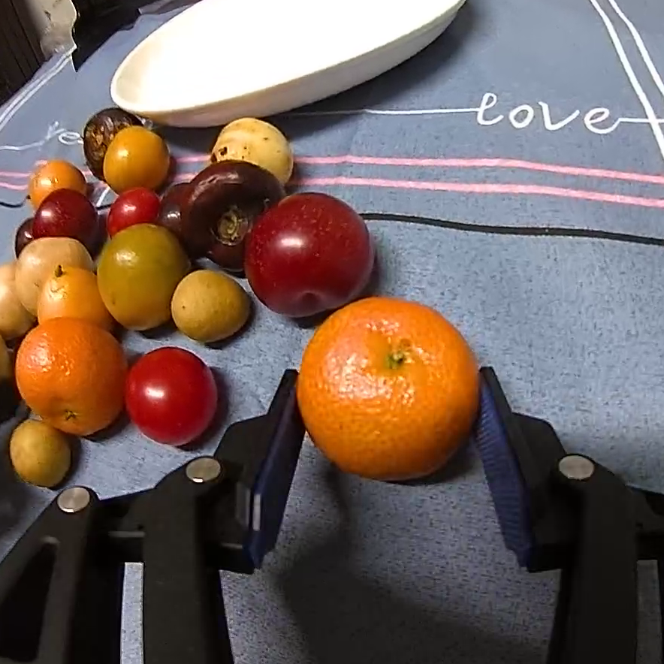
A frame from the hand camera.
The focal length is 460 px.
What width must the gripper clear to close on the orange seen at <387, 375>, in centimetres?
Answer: roughly 4.1 cm
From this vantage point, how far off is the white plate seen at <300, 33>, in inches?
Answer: The white plate seen at <300, 33> sits about 11.8 in away.
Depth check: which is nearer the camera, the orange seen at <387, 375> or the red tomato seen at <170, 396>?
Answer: The orange is nearer.
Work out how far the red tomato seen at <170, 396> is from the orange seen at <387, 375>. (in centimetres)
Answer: Roughly 7.0 cm.
